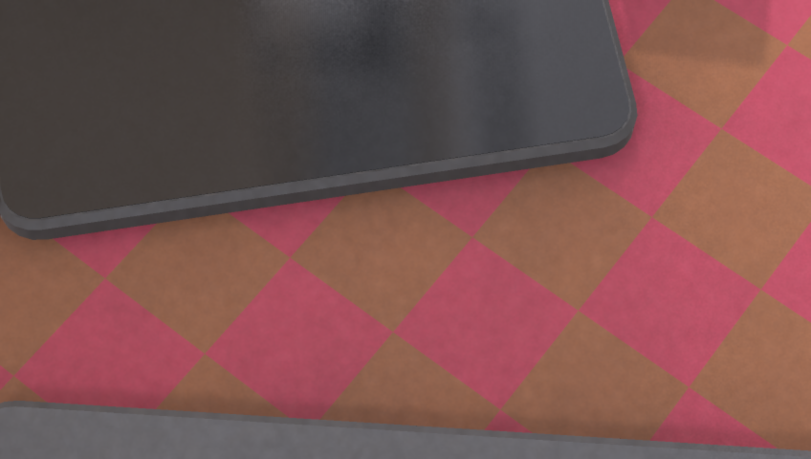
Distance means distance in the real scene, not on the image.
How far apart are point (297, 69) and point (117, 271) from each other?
0.199ft

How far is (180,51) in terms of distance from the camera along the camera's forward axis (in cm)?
36.0

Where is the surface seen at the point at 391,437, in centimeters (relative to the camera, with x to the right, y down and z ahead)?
(-0.3, 4.1, 31.7)

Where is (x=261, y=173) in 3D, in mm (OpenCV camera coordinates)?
(-31, -12, 347)

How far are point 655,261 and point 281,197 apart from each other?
0.08m

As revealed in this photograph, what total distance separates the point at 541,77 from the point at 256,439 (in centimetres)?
10.5

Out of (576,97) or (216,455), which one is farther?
(576,97)

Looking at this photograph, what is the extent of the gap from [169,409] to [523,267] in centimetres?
8.2

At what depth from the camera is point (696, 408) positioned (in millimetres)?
333

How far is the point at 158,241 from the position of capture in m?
0.35

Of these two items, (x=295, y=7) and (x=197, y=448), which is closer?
(x=197, y=448)

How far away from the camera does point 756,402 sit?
1.096ft

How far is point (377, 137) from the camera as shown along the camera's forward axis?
13.82 inches

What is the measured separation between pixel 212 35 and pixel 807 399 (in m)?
0.15

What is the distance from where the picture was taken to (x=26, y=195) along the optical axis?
0.34m

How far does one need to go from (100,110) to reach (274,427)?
0.09 m

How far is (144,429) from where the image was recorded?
1.041 ft

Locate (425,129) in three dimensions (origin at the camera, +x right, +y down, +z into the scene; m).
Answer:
(0.004, -0.022, 0.352)

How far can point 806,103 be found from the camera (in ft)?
1.20

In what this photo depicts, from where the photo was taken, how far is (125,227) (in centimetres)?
34.8
